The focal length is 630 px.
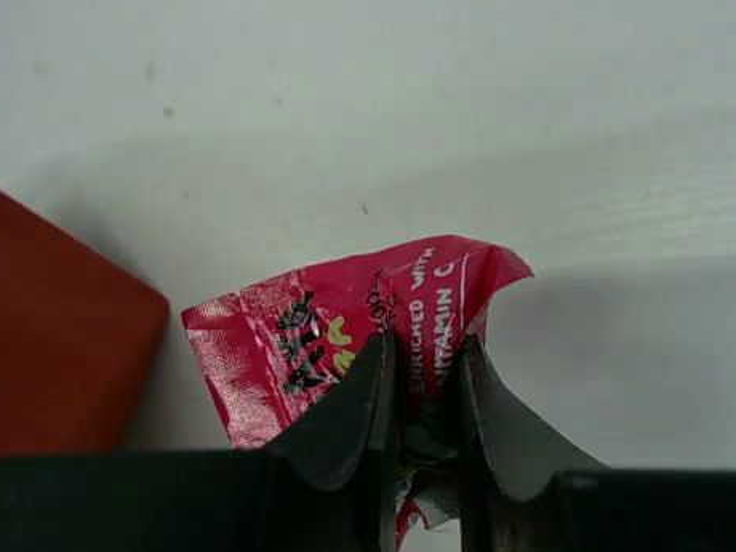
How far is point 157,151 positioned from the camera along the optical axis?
34.2 centimetres

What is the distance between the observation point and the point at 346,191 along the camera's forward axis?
0.290m

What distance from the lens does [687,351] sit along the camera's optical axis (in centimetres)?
22.5

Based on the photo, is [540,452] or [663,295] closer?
[540,452]

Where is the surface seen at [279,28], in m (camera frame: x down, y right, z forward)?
(-0.119, -0.042, 0.305)

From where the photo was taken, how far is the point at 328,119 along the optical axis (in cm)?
29.3

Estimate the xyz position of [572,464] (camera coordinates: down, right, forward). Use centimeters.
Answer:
(2.3, 2.5, 7.6)

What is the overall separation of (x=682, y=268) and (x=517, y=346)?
71 mm

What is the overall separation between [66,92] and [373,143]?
0.660 feet

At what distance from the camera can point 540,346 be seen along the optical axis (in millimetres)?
251

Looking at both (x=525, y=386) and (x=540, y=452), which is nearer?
(x=540, y=452)

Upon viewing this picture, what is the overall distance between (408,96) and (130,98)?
16.5 centimetres

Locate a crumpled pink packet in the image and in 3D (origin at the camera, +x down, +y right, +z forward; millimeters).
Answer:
(316,333), at (14, -12, 151)

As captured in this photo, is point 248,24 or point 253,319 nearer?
point 253,319

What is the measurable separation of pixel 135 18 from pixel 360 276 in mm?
273

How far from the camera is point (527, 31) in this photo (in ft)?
0.818

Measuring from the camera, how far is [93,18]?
362 millimetres

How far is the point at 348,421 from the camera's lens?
0.308 feet
